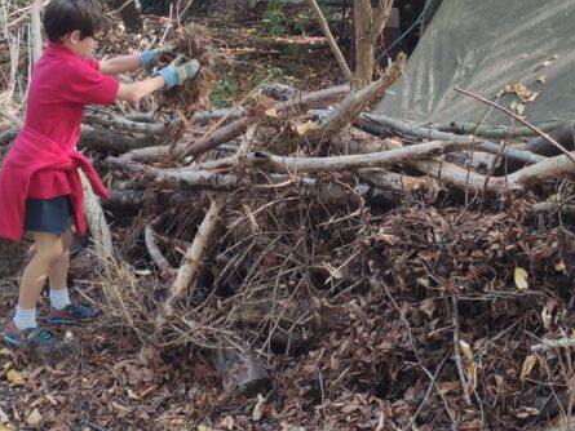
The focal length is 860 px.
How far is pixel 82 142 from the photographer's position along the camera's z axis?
4953 mm

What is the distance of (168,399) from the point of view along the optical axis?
3519mm

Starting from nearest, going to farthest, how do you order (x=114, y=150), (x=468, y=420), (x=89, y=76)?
(x=468, y=420) → (x=89, y=76) → (x=114, y=150)

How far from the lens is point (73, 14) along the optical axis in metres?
3.51

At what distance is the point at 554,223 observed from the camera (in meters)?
3.14

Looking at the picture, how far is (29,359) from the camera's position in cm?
382

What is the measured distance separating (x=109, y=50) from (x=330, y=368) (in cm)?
546

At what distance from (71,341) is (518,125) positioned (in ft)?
7.60

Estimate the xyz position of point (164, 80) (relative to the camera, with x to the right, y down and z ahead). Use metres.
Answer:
(-0.54, -0.60, 3.78)

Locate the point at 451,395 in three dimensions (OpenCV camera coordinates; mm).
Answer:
(570, 616, 3025)

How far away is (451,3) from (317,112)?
1841 mm

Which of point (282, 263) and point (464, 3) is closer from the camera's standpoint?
point (282, 263)

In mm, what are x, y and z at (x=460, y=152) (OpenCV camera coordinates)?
(770, -280, 3771)

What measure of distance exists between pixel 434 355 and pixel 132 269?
1.66 m

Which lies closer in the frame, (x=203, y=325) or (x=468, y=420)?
(x=468, y=420)

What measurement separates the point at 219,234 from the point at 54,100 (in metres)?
0.93

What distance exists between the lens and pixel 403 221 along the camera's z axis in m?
3.40

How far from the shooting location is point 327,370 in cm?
339

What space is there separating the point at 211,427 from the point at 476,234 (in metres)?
1.22

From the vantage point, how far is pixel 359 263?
352 centimetres

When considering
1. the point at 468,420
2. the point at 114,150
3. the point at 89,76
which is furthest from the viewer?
the point at 114,150

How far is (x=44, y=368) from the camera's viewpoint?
376cm

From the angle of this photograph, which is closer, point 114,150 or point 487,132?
point 487,132
